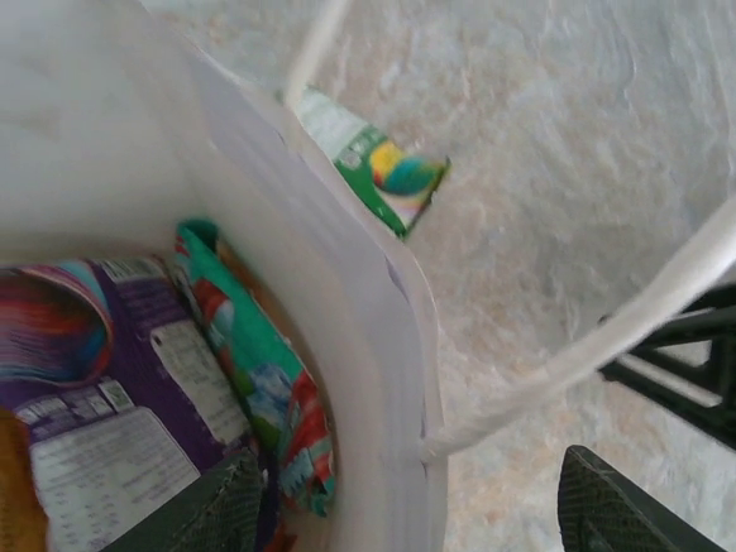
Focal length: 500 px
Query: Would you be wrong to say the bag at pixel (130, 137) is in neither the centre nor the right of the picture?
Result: no
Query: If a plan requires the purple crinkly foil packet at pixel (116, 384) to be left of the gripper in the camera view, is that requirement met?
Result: yes
